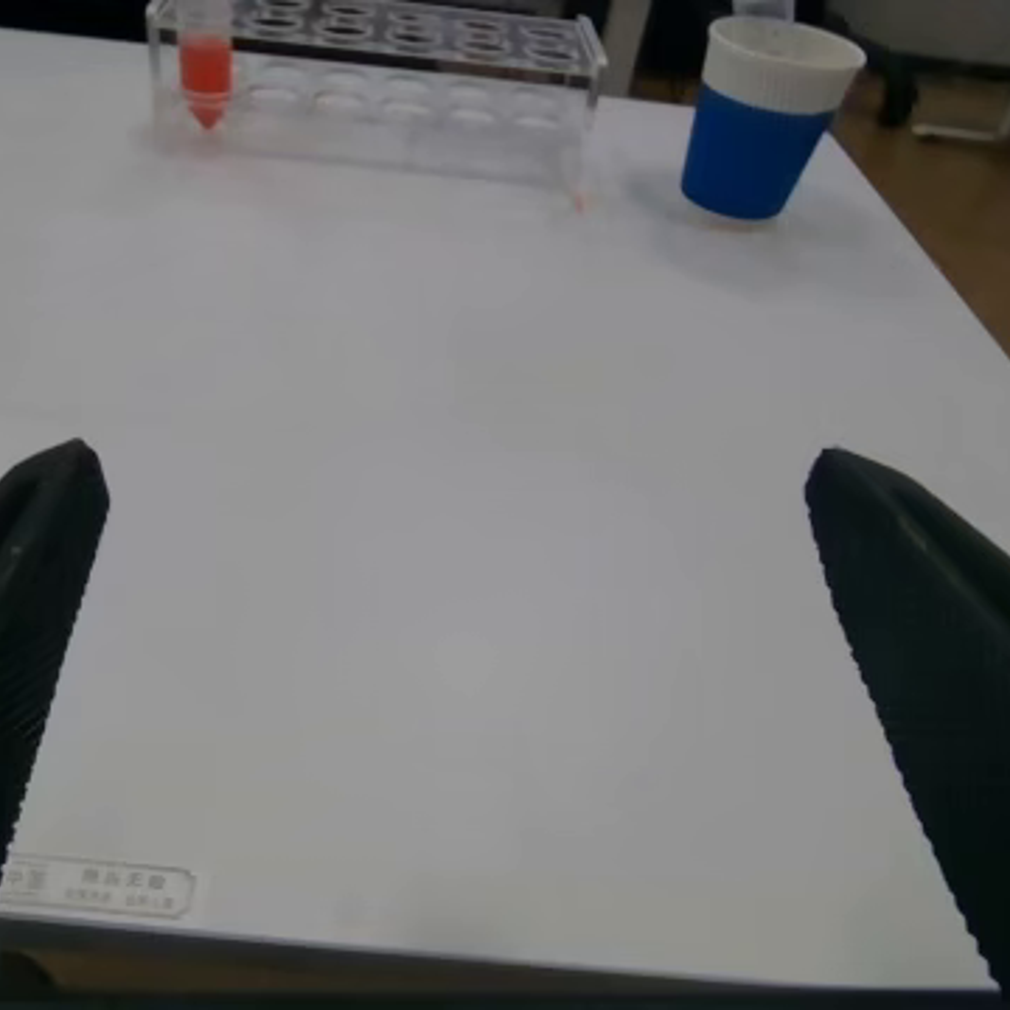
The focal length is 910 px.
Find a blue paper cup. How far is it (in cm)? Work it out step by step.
Pixel: (778, 68)
Endpoints: (695, 107), (822, 131)
Span in the image = sqrt((822 - 695)^2 + (131 - 107)^2) = 129 px
Actual span: about 6.4 cm
Distance from the camera = focal length * actual span / span in the image = 910 * 6.4 / 129 = 45.1 cm
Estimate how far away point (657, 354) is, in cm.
40.6
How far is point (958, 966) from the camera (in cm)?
22.3
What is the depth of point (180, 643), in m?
0.27
